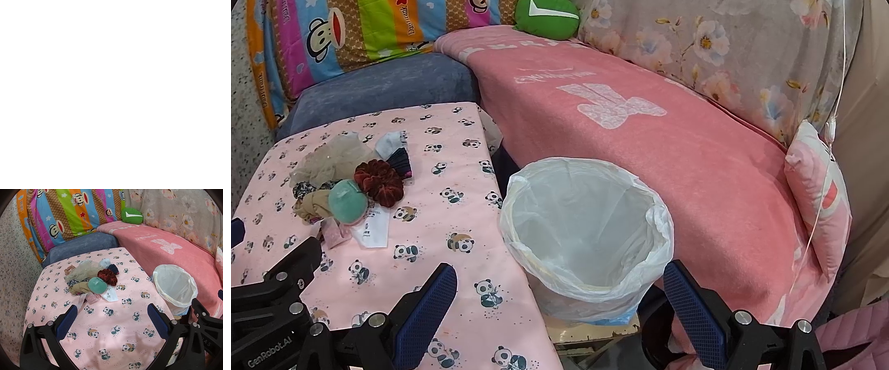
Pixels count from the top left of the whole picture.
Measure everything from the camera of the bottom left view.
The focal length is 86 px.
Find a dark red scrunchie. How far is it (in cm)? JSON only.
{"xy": [107, 276], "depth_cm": 32.3}
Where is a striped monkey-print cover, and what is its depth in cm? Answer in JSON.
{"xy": [70, 213], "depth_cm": 67.2}
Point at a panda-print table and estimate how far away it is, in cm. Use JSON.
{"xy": [111, 321], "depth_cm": 25.3}
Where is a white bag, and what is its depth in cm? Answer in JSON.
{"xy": [174, 286], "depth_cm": 43.4}
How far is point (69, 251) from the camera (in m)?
0.673
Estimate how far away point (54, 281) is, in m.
0.411
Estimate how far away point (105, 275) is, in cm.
33.9
